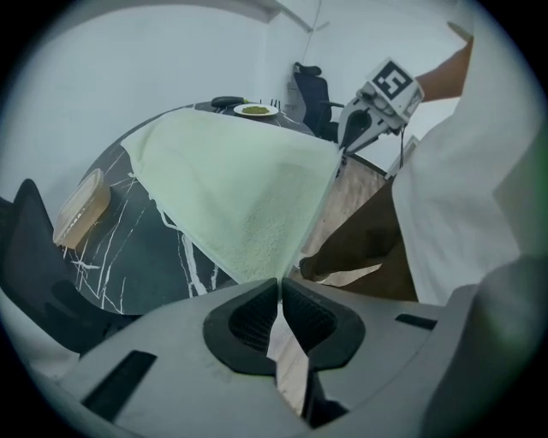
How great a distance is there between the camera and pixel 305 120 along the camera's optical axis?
117.3 cm

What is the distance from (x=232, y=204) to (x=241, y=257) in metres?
0.067

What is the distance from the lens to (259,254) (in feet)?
0.440

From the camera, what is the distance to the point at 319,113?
1008mm

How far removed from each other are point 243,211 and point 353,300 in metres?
0.138

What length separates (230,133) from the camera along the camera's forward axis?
244 mm

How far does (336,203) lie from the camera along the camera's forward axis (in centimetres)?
119.0

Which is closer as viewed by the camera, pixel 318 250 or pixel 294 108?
pixel 318 250

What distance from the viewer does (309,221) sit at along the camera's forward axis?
6.10 inches

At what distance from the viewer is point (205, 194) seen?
0.161 metres

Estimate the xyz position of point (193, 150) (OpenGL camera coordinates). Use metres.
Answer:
(-0.164, 0.136, -0.215)

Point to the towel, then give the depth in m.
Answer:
[232, 187], 0.170 m

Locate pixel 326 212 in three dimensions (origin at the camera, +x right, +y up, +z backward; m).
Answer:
(0.454, 0.048, -1.116)

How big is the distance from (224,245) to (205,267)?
0.031m

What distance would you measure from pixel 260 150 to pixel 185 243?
196mm

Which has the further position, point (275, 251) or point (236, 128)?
point (236, 128)

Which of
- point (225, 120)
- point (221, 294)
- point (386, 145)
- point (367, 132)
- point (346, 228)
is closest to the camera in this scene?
point (221, 294)

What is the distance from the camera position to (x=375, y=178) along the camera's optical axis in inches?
61.58
